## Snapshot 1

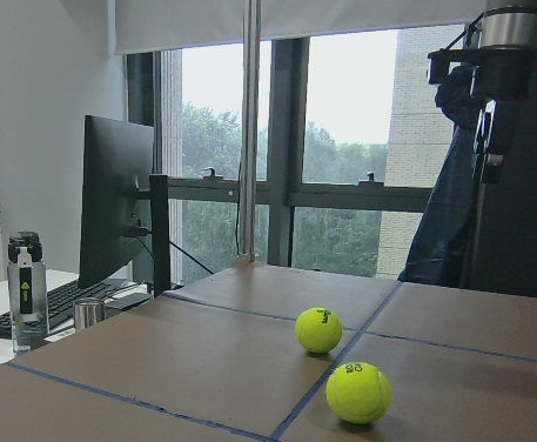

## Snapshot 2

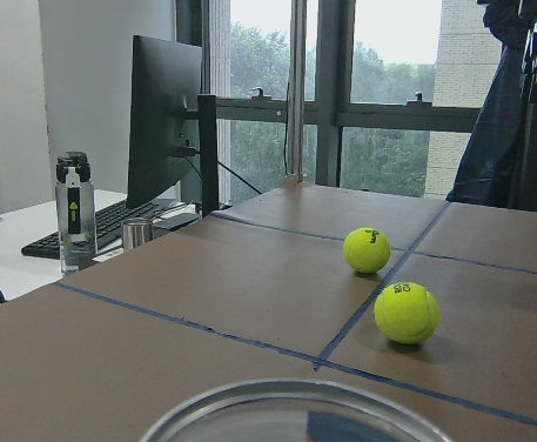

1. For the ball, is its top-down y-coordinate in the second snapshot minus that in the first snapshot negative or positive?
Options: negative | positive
negative
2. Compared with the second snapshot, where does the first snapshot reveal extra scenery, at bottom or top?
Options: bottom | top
top
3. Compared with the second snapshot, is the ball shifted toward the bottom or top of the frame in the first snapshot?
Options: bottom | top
bottom
